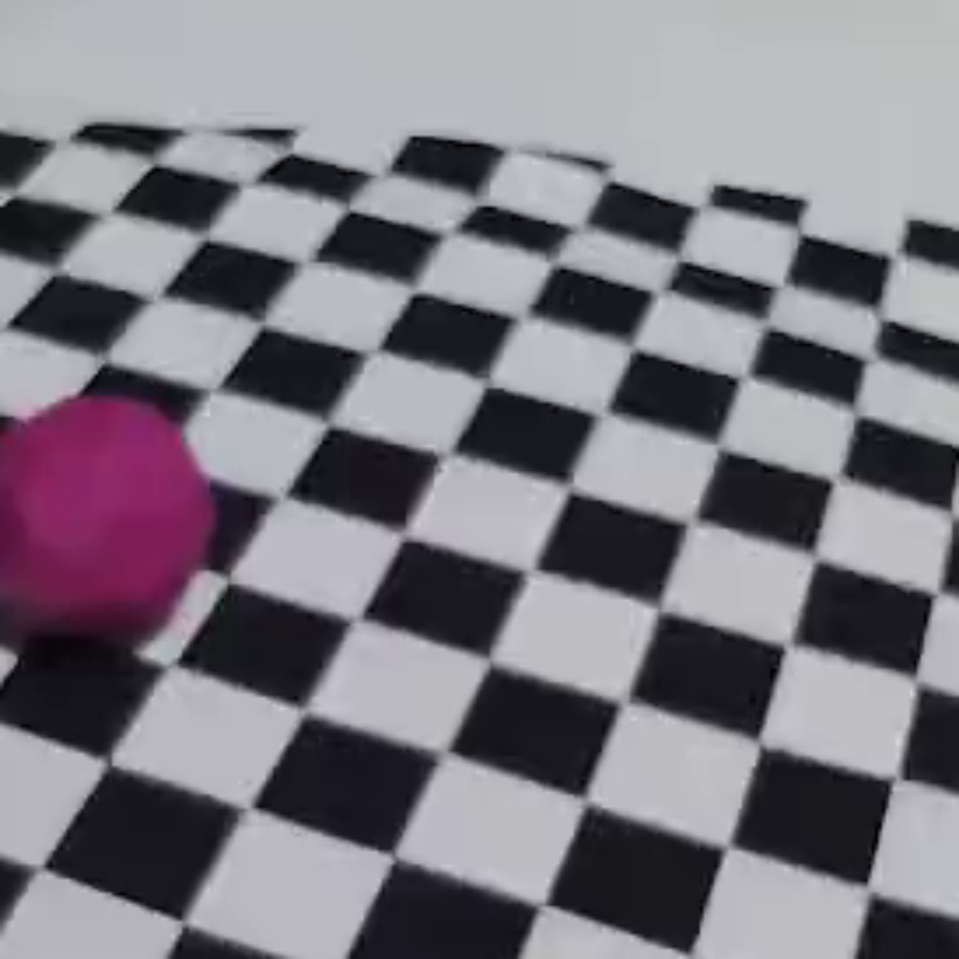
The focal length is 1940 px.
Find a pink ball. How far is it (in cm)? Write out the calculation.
Position in the image: (92, 519)
Edges: (80, 634), (104, 397)
Apparent size = √((104 − 80)² + (634 − 397)²) = 238 px
Physical size ≈ 3.2 cm
Distance from the camera = focal length × physical size / apparent size = 1940 × 3.2 / 238 = 26.1 cm
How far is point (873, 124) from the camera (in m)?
0.398
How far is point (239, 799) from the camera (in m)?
0.252
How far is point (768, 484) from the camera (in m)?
0.303
